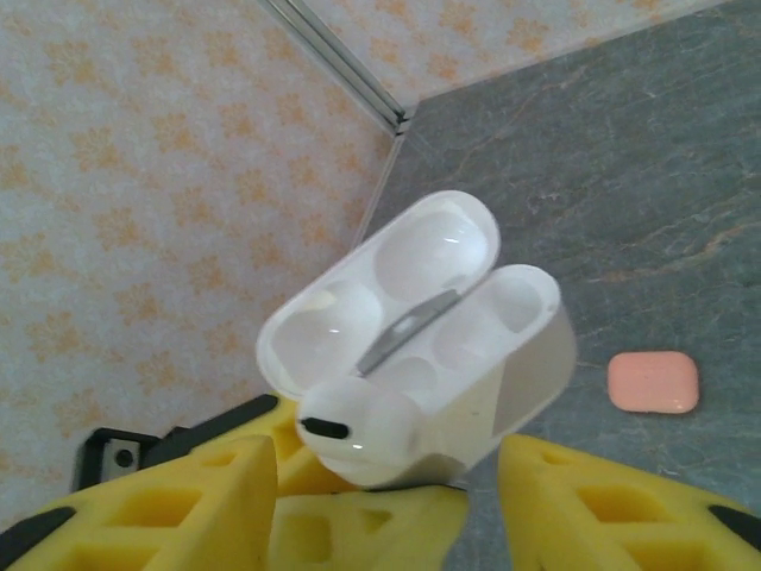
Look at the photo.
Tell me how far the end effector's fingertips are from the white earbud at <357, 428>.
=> My estimate: 1 centimeter.
